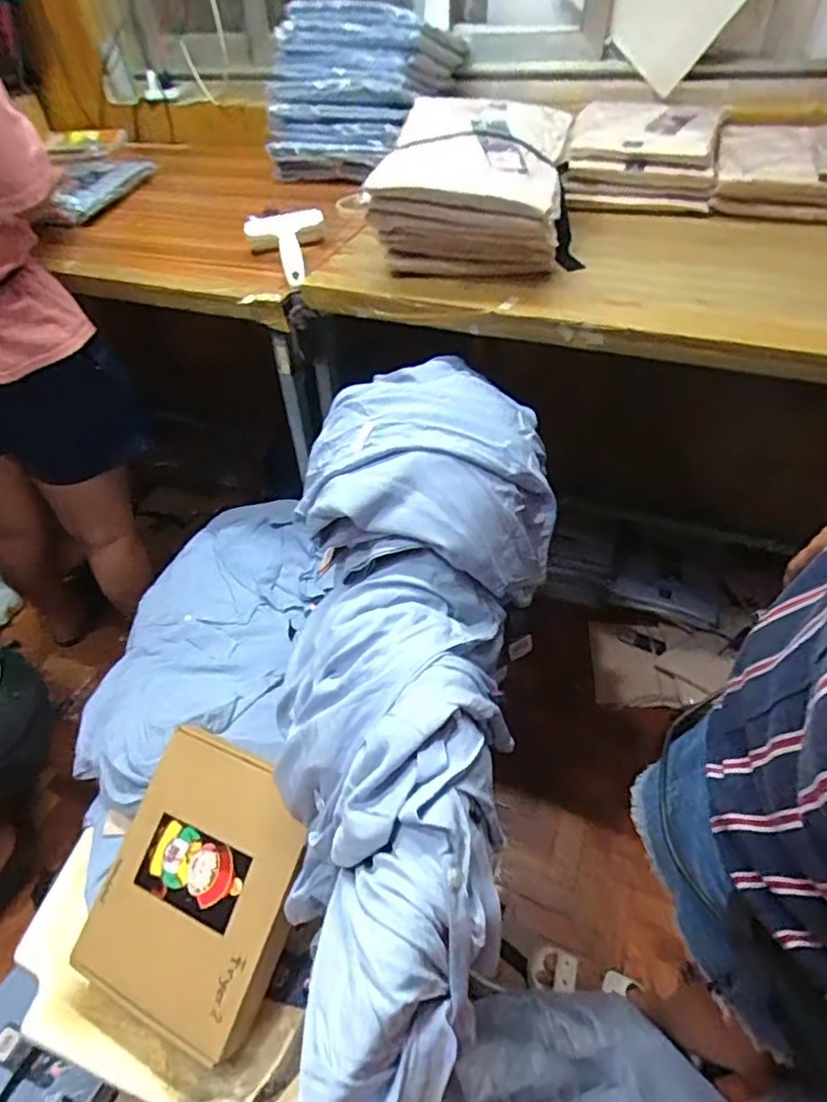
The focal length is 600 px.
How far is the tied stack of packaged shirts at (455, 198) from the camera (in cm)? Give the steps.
Endpoints: (362, 187), (561, 187)
Real size ≈ 24.8 cm
Apparent size = 561 - 362 = 199 px
Depth = focal length * real size / apparent size = 600 * 24.8 / 199 = 74.8 cm
